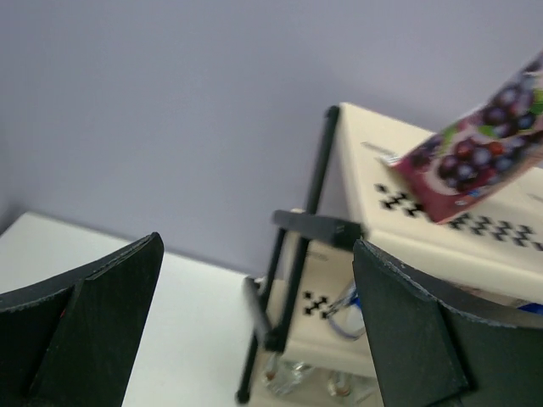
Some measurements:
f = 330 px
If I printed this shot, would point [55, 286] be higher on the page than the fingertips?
No

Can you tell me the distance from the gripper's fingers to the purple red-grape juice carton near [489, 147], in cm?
Approximately 21.7 centimetres

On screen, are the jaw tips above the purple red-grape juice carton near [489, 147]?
No

